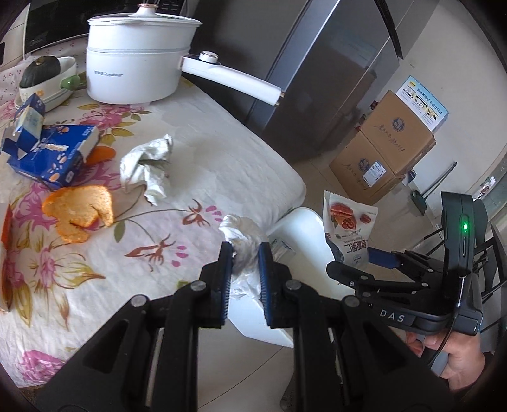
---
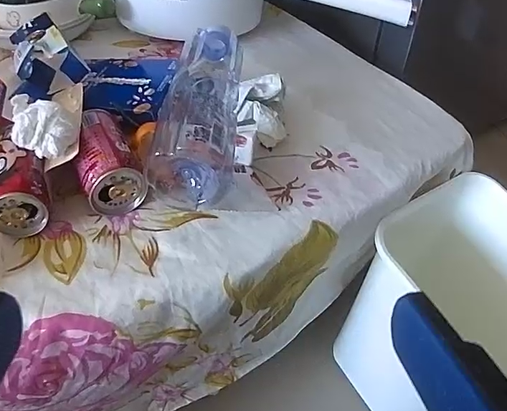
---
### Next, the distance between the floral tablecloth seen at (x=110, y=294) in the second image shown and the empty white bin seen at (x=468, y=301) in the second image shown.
19.5 inches

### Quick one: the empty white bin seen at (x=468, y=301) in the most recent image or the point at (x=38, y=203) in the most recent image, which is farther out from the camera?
the empty white bin seen at (x=468, y=301) in the most recent image

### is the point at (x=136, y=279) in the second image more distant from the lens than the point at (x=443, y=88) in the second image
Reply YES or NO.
NO

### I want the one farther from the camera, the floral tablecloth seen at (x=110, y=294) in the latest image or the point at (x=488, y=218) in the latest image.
the point at (x=488, y=218) in the latest image

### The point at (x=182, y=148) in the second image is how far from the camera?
10.9 inches

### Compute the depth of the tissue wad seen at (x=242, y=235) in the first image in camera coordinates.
4.8 inches

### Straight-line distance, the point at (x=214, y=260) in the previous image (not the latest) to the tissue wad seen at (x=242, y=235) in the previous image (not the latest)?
3.7 inches

